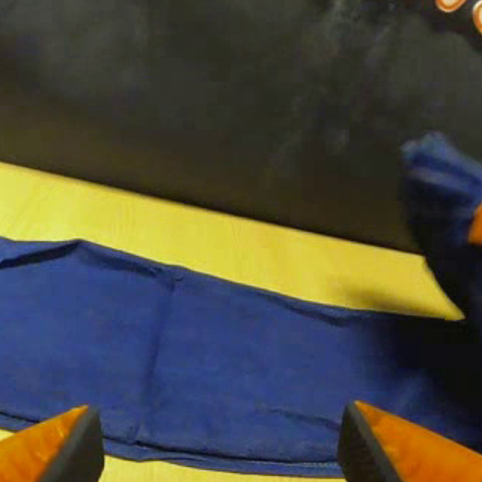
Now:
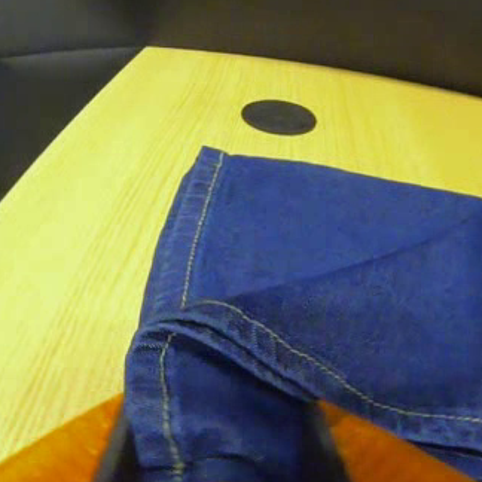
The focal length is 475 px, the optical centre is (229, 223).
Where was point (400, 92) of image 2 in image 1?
[80, 192]
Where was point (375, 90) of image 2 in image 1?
[57, 189]
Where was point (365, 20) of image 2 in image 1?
[55, 129]
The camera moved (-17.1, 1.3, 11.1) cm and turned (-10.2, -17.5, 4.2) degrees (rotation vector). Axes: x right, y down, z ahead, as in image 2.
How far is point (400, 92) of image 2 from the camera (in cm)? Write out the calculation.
Same point in image 1: (80, 192)
Lens distortion: too large to triangulate
Depth ~ 40.5 cm
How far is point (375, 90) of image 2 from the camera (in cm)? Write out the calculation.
Same point in image 1: (57, 189)
Lens distortion: too large to triangulate
Depth ~ 40.3 cm
